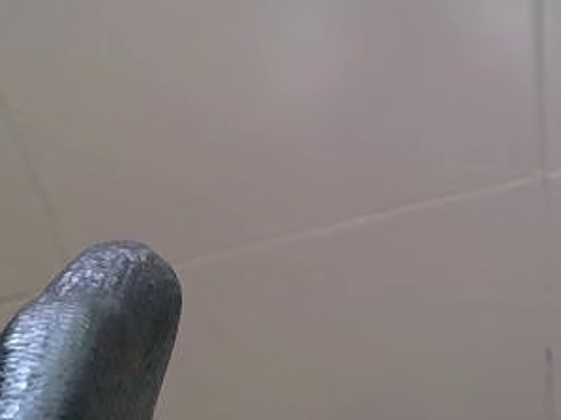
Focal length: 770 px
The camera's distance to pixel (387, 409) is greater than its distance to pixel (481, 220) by 6.4 cm.
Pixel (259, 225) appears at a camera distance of 31.1 cm.
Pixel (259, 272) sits 32.5 cm from the camera.
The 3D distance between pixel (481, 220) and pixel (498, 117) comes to 5.0 cm.
